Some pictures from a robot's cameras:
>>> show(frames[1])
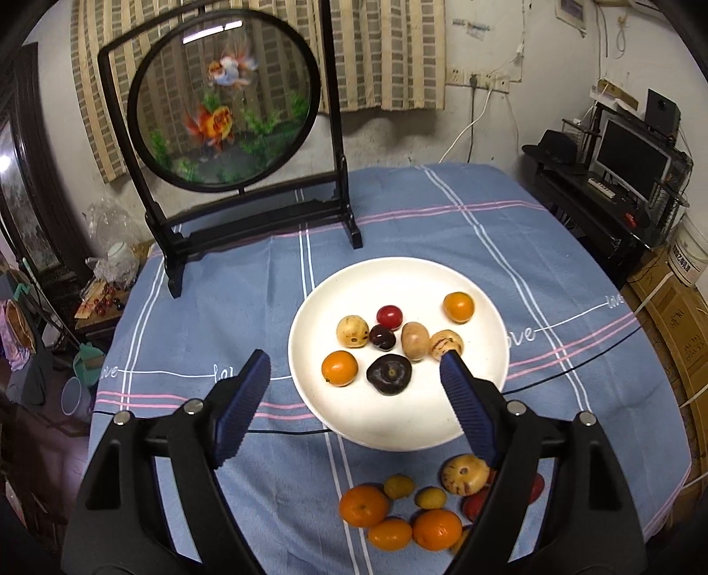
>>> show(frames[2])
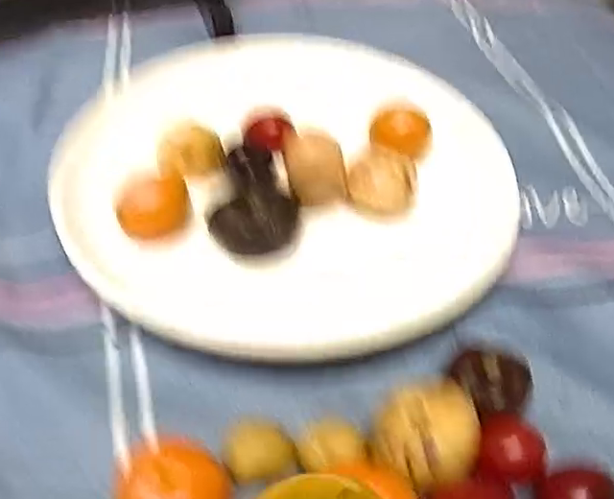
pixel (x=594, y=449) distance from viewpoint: 240 mm
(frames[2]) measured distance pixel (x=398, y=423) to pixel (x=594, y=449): 103 mm
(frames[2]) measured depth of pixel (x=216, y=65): 391 mm
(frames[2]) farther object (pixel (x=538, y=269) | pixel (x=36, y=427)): pixel (x=538, y=269)
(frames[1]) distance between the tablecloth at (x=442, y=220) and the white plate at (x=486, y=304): 208 mm
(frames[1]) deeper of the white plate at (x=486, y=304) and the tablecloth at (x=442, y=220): the tablecloth
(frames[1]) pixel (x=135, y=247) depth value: 997 mm
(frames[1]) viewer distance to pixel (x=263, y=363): 107 mm
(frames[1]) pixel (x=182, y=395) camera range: 274 mm
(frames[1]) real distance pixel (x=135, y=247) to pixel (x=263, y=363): 1368 mm
